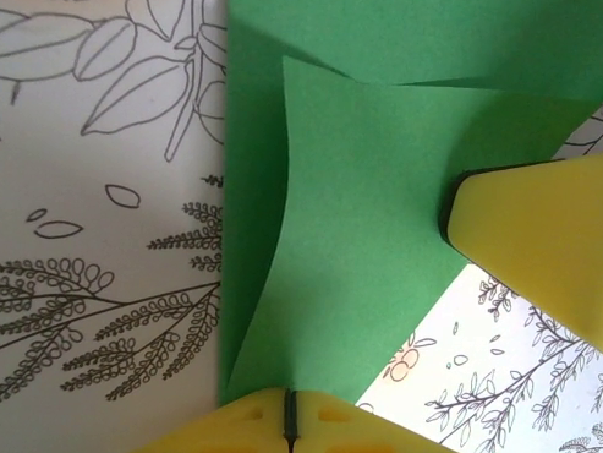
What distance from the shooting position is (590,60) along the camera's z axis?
122mm

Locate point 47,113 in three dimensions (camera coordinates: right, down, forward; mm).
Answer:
(-35, -15, 64)

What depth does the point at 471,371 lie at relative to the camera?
123mm

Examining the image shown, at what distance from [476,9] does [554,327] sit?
92mm

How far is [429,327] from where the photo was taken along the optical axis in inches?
4.40

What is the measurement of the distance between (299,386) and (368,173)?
0.144ft

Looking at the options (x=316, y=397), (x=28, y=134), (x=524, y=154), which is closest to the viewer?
(x=28, y=134)

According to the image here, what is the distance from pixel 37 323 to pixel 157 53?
0.044 meters

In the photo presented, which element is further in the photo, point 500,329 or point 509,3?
point 500,329

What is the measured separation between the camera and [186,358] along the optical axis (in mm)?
81

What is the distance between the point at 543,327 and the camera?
136 mm

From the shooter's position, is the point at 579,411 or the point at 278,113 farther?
the point at 579,411

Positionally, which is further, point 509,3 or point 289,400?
point 509,3

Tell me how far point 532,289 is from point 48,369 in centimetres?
8.1

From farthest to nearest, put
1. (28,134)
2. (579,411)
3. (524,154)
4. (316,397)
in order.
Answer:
(579,411)
(524,154)
(316,397)
(28,134)

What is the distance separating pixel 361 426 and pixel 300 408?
0.012m

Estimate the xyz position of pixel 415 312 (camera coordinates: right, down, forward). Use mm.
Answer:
(25, 19, 106)

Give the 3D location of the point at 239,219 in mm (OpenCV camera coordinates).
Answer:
(-11, -1, 81)

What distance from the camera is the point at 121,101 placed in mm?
68

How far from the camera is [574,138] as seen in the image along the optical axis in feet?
0.413

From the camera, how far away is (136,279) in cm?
7.4

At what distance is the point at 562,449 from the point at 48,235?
0.168 meters

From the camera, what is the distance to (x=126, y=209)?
0.234ft
